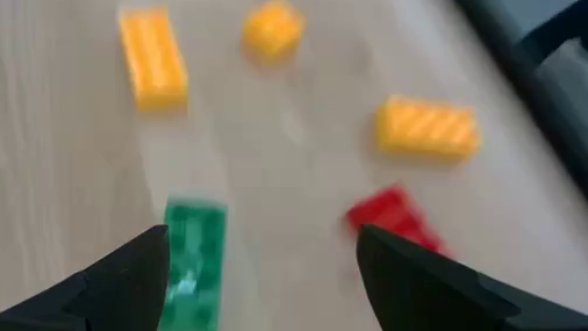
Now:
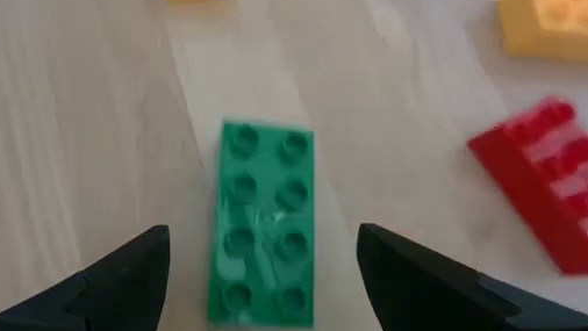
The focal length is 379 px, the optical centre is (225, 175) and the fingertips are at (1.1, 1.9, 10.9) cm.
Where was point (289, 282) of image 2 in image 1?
[201, 305]
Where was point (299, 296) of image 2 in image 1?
[208, 315]
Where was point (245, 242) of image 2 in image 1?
[176, 279]
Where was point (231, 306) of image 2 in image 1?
[163, 318]
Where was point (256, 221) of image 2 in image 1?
[183, 266]
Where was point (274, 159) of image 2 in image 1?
[198, 228]
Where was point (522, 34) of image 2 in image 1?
[386, 137]
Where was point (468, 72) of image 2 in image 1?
[351, 163]
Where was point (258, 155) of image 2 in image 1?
[187, 225]
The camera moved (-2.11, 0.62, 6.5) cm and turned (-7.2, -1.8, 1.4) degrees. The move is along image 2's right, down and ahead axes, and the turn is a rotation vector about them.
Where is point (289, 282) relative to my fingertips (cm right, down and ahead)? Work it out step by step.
In image 1: (201, 305)
Lens distortion: small
Without the rotation = (201, 305) rotated by (7.2, 1.8, -1.4) degrees = (216, 254)
Shift in x = 216 - 289 = -73 px
Pixels from centre = 216 - 225 = -9 px
Depth = (focal length * move right - pixels from centre * move ahead) / shift = (379 * (-2.11) - (-9) * 6.5) / (-73) = (-799.69 - (-58.5)) / (-73) = -741.19 / (-73) = 10.2 cm
Right of the camera = (x - centre x) * depth / focal length = (289 - 225) * 10.2 / 379 = 1.7 cm
Down from the camera = (y - centre y) * depth / focal length = (282 - 175) * 10.2 / 379 = 2.9 cm
Offset = (right, down, depth) - fingertips = (1.7, 2.9, 10.2) - (1.1, 1.9, 10.9) = (0.6, 1.0, -0.7) cm
Between the fingers? yes
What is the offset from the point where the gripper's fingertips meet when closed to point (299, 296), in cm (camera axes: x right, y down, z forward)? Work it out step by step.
In image 1: (208, 315)
Lens distortion: small
Without the rotation = (208, 315) rotated by (7.2, 1.8, -1.4) degrees = (223, 263)
Shift in x = 223 - 299 = -76 px
Pixels from centre = 223 - 225 = -2 px
Depth = (focal length * move right - pixels from centre * move ahead) / shift = (379 * (-2.11) - (-2) * 6.5) / (-76) = (-799.69 - (-13)) / (-76) = -786.69 / (-76) = 10.4 cm
Right of the camera = (x - centre x) * depth / focal length = (299 - 225) * 10.4 / 379 = 2.0 cm
Down from the camera = (y - centre y) * depth / focal length = (296 - 175) * 10.4 / 379 = 3.3 cm
Offset = (right, down, depth) - fingertips = (2.0, 3.3, 10.4) - (1.1, 1.9, 10.9) = (0.9, 1.4, -0.5) cm
Between the fingers? maybe
